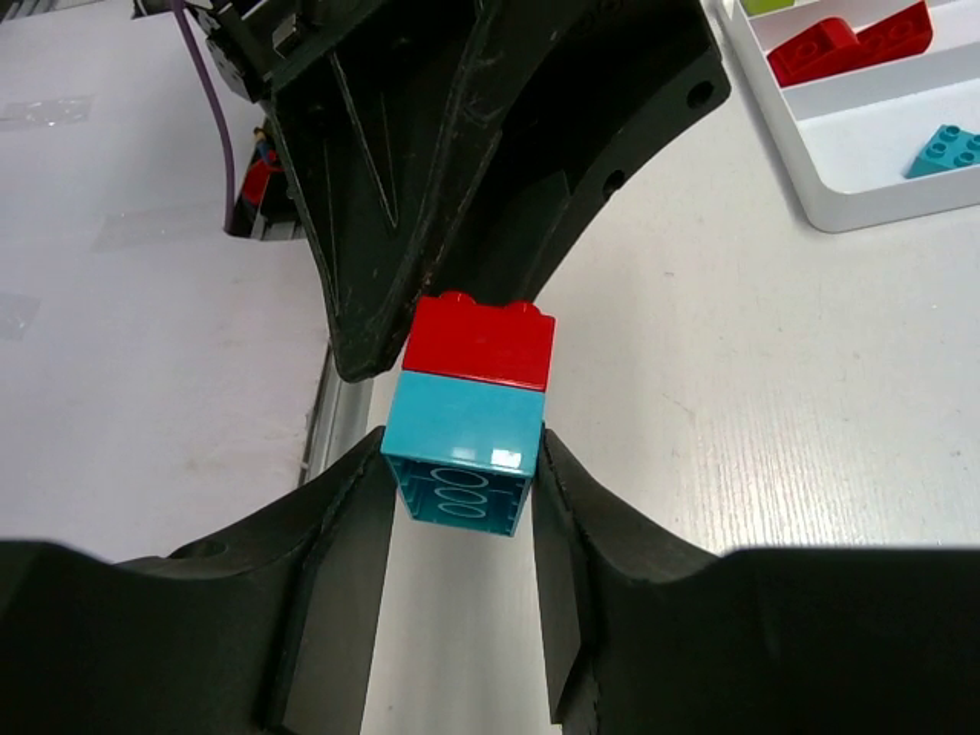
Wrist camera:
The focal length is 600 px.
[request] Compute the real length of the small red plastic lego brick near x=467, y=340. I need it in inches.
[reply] Approximately 1.2 in.
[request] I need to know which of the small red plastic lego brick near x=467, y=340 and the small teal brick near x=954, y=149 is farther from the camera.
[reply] Probably the small teal brick.
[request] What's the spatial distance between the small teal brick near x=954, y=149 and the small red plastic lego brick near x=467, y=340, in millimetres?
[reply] I'd say 396 mm.
